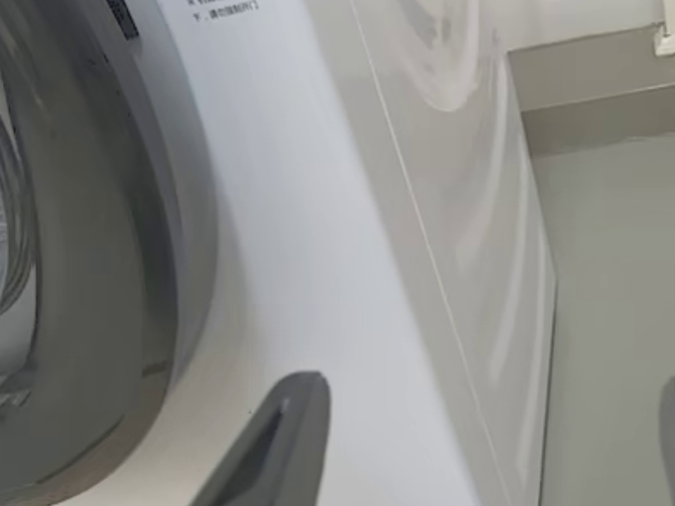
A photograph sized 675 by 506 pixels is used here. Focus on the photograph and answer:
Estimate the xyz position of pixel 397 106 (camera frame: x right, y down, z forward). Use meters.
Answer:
(0.031, -0.072, 0.411)

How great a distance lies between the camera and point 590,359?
0.738 metres

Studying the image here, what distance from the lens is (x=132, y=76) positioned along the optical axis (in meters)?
0.336

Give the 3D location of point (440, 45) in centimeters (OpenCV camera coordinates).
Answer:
(6.3, -12.5, 49.8)

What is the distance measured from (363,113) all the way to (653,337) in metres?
0.479

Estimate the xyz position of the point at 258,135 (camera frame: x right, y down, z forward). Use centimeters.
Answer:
(-3.2, -5.0, 36.5)

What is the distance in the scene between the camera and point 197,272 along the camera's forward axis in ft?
1.275

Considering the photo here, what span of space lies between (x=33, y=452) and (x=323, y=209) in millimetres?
199

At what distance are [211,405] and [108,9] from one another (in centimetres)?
22.2

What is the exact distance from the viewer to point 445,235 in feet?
1.521

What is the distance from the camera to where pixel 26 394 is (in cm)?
43.6

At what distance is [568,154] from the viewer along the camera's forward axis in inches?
42.10

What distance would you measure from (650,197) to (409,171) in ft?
2.006

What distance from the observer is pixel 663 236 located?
0.857 m

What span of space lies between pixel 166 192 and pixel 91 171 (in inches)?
1.14

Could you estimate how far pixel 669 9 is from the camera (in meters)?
1.014

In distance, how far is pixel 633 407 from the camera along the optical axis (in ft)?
2.187

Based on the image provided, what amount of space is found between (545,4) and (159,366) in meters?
0.886
